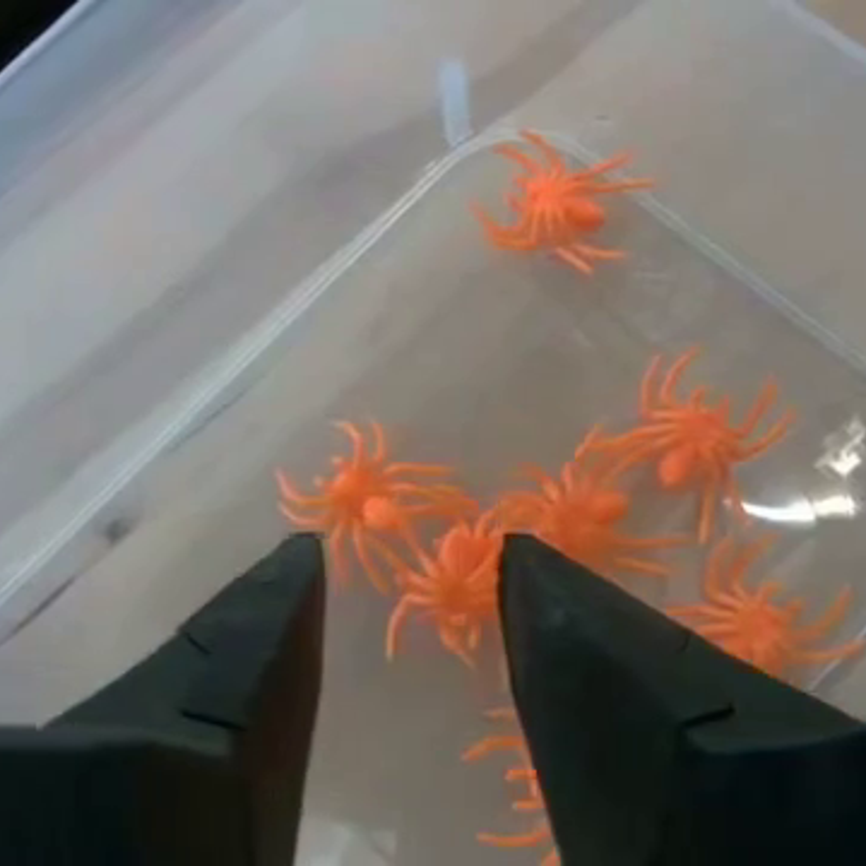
Question: What is the vertical displacement of the orange spider trinket at 453,580 from the gripper axis in the tool frame (millimeters)? Just the number. Use signs: + is down.
Answer: 21

Question: Tell me how much farther the gripper must advance to line up with the orange spider trinket at 453,580. (in millimeters) Just the number.
Answer: 34

Question: If I wanted my jaws lined up with the orange spider trinket at 453,580, how far would I slide sideways (millimeters)? Just the number. Count right as positive.
Answer: 10

Question: Distance of the orange spiky trinket at 369,503 from the gripper fingertips (millimeters)? Just the number.
Answer: 47

